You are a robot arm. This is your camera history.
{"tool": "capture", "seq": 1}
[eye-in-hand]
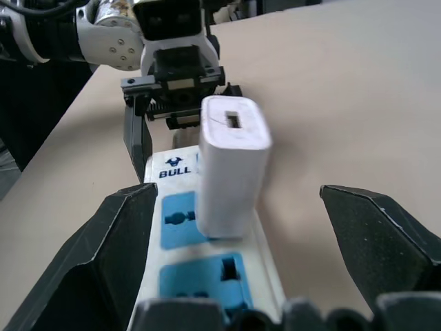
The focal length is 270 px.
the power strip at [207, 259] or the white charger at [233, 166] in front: The white charger.
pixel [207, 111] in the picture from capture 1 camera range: 0.102 m.
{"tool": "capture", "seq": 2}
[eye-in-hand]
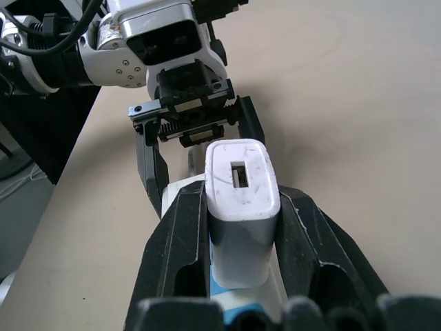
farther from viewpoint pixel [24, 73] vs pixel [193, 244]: Pixel [24, 73].
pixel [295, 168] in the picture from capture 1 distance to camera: 0.200 m.
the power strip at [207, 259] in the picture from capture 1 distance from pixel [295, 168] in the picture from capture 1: 0.113 m.
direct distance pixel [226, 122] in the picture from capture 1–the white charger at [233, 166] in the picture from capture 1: 0.018 m.
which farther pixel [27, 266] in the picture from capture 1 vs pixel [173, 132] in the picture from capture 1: Pixel [173, 132] in the picture from capture 1.
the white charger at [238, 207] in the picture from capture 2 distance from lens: 0.081 m.
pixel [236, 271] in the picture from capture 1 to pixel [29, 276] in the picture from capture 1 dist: 0.129 m.
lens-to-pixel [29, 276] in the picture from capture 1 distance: 0.157 m.
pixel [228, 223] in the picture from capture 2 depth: 0.079 m.
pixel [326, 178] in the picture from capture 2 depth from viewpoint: 0.184 m.
